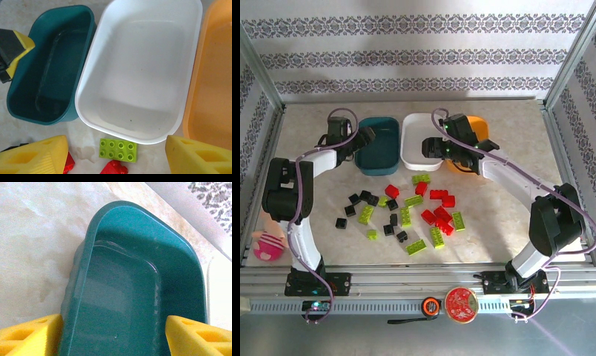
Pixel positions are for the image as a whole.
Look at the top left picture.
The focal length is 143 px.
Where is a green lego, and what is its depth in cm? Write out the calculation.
Pixel: (118, 150)
Edge pixels: (99, 147), (137, 152)
Span in pixels = √((137 − 99)² + (152 − 147)²) = 38 px
Physical span ≈ 6.4 cm
Depth = focal length × physical span ÷ span in pixels = 143 × 6.4 ÷ 38 = 24.1 cm
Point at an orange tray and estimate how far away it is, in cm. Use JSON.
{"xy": [214, 72], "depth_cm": 22.9}
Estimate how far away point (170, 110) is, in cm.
23.7
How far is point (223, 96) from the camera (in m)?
0.216
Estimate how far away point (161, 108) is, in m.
0.243
